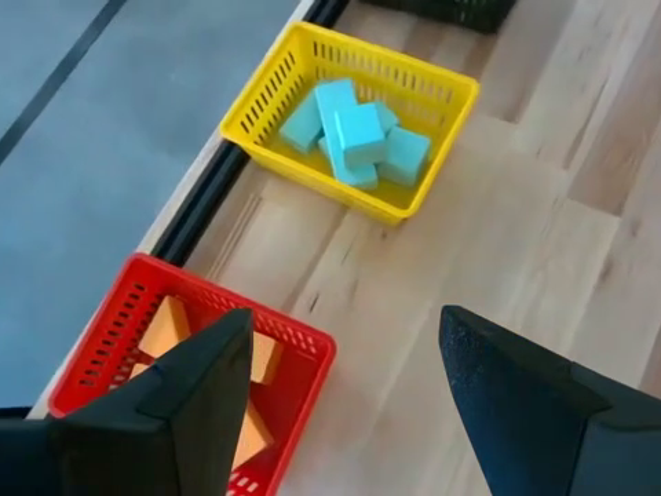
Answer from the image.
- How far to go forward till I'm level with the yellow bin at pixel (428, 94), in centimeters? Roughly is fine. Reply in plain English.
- In the pointing direction, the distance still to close between the jaws and the yellow bin at pixel (428, 94) is 25 centimeters.
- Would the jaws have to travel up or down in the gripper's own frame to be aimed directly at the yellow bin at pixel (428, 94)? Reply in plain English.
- For pointing at the yellow bin at pixel (428, 94), the required vertical shift in the tool frame is up.
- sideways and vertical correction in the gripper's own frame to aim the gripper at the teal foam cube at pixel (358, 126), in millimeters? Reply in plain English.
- In the gripper frame, pointing the fingers straight at the teal foam cube at pixel (358, 126) calls for a shift of 21 millimeters to the right and 32 millimeters up.
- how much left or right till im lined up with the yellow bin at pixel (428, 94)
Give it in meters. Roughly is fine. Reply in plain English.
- The arm's lateral step to align the jaws with the yellow bin at pixel (428, 94) is 0.08 meters to the right.
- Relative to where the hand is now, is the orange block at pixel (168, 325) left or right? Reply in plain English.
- To bring the tool in line with the orange block at pixel (168, 325), nudge it left.
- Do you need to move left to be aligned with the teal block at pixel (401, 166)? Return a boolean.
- false
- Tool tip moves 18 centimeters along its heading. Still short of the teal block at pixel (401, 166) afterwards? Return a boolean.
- true
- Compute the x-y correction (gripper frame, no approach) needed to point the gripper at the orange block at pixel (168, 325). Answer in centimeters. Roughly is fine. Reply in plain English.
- To center the orange block at pixel (168, 325) on the tool axis, the gripper moves 11 centimeters to the left and 10 centimeters down.
